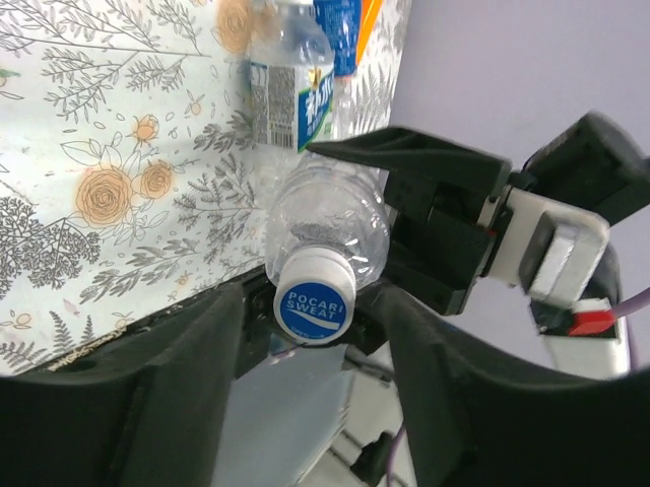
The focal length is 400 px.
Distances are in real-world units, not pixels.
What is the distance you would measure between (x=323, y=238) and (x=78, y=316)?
0.679ft

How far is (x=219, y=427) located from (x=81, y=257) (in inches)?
7.97

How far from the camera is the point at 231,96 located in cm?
33.7

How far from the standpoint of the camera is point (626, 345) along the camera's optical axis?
1.070 ft

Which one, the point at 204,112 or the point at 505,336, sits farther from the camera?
the point at 505,336

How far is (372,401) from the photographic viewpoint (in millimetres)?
2616

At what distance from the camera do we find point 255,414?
56.1cm

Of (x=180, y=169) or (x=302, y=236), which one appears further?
(x=180, y=169)

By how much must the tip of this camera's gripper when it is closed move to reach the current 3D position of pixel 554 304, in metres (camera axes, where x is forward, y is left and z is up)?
(0.059, -0.126, -0.012)

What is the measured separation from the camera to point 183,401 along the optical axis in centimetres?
8.5

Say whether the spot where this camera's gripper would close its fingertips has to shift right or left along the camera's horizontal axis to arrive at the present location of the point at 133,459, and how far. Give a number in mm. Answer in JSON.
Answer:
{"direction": "left", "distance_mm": 29}

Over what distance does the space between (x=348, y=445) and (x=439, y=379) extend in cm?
263.7

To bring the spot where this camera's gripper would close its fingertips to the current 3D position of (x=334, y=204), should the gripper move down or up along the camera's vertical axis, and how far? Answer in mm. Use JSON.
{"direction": "up", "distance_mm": 38}

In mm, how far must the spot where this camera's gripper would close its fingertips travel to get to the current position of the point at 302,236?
34

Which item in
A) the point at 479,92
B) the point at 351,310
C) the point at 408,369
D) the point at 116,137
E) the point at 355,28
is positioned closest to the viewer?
the point at 408,369

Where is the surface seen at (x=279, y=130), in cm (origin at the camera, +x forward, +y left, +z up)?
(33.8, 3.2, 9.9)

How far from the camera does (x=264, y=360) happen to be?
21.10 inches

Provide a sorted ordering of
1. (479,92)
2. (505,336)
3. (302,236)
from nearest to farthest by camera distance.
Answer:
(302,236), (479,92), (505,336)

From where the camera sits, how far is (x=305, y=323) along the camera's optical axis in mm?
146

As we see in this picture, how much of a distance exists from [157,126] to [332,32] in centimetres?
17.4

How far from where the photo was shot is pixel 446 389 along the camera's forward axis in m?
0.077

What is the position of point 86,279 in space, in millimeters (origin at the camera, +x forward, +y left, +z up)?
(274, 160, -22)

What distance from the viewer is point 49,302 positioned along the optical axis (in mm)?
255

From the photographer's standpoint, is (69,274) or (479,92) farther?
(479,92)

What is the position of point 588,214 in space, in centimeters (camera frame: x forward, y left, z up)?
(21.1, -14.5, 1.7)

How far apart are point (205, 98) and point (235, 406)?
37.2cm

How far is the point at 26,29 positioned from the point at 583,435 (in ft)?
0.895
